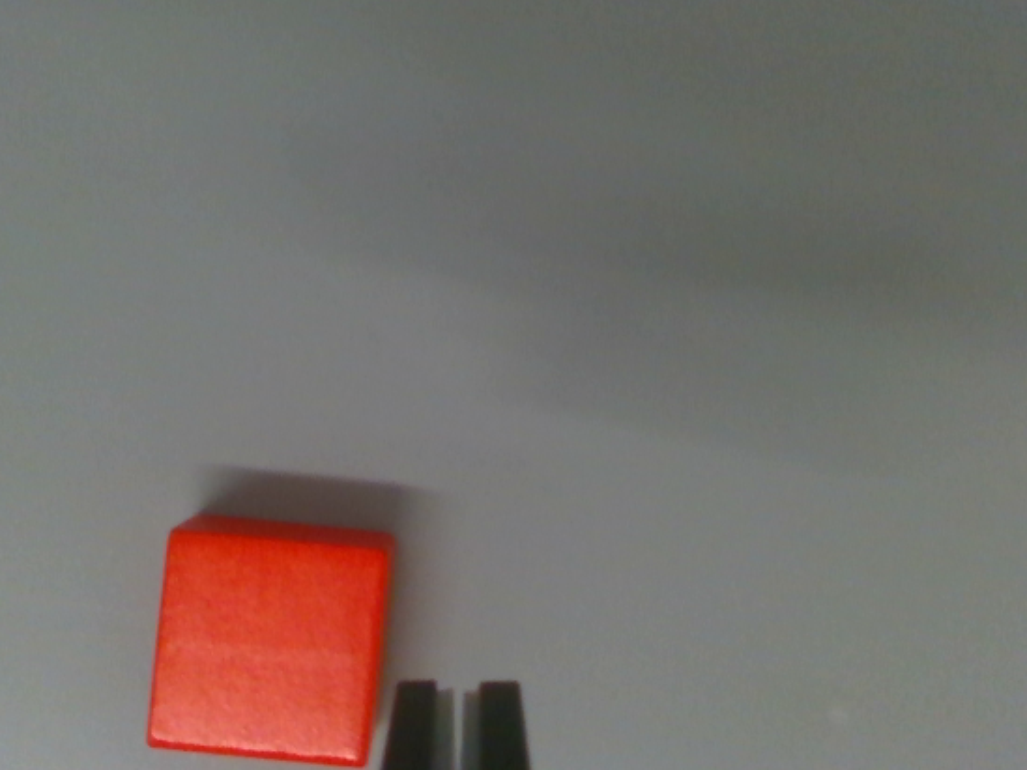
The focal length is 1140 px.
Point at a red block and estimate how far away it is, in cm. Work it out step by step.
Pixel: (274, 612)
Edges: (159, 628), (381, 651)
Apparent size = sqrt((381 - 159)**2 + (651 - 628)**2) = 223 px
True size ~ 4.4 cm
Depth = focal length * true size / apparent size = 1140 * 4.4 / 223 = 22.5 cm
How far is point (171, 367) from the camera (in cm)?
24.9
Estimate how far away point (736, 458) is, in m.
0.247
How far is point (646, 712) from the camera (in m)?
0.247
